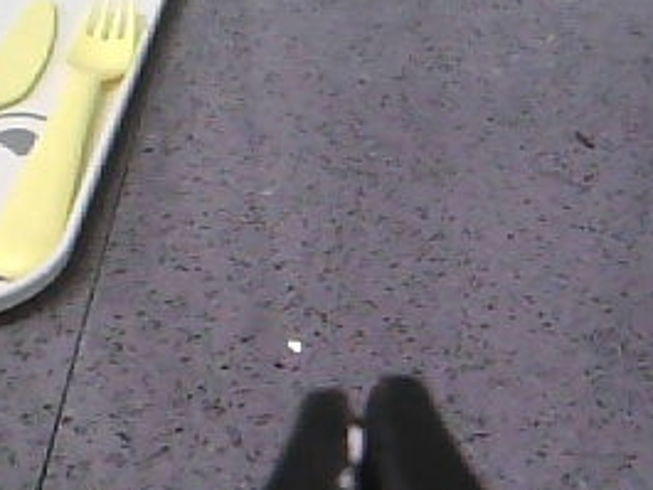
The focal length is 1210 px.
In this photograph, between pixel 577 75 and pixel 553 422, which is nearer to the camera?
pixel 553 422

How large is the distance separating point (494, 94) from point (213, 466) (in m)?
0.21

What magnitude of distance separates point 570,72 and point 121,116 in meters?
0.18

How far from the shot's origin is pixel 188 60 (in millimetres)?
483

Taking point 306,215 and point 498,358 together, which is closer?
point 498,358

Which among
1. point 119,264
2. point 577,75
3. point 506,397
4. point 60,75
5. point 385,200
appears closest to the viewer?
point 506,397

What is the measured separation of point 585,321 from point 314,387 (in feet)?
0.30

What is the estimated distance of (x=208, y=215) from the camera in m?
0.41

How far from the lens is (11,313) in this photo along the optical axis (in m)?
0.37

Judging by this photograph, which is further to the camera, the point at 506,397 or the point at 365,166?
the point at 365,166

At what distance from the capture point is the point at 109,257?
39.4cm

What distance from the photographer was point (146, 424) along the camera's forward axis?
345 millimetres

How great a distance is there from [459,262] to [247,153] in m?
0.09

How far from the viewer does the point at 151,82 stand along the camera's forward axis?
469 mm

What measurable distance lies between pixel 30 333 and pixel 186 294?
4.8cm

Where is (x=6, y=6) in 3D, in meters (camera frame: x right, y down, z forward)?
(-0.132, -0.099, 0.498)

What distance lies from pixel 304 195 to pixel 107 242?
0.07 m

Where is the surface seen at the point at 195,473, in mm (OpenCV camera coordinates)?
(-35, 61, 333)

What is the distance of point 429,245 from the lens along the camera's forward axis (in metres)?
0.41

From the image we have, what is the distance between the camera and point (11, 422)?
344mm

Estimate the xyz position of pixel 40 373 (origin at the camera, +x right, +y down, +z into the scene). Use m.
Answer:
(-0.082, 0.036, 0.357)

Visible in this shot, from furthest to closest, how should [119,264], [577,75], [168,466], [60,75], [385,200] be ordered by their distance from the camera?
1. [577,75]
2. [60,75]
3. [385,200]
4. [119,264]
5. [168,466]

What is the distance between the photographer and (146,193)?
419 millimetres
